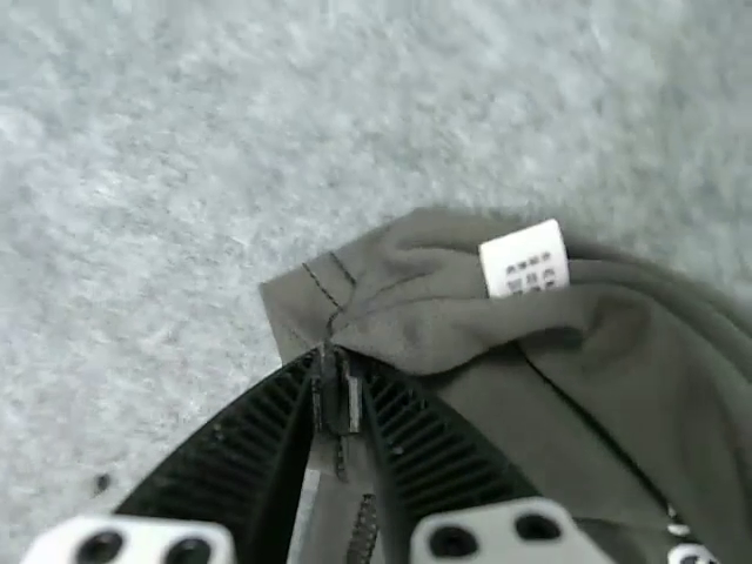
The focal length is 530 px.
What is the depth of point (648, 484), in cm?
12.7
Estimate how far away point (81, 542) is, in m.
0.07
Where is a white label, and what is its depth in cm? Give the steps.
Pixel: (524, 260)
Edge pixels: (483, 271), (566, 250)
Apparent size = √((566 - 483)² + (271 - 250)²) = 86 px
True size ≈ 1.9 cm
Depth = focal length × true size / apparent size = 530 × 1.9 / 86 = 11.7 cm
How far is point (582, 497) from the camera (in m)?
0.13
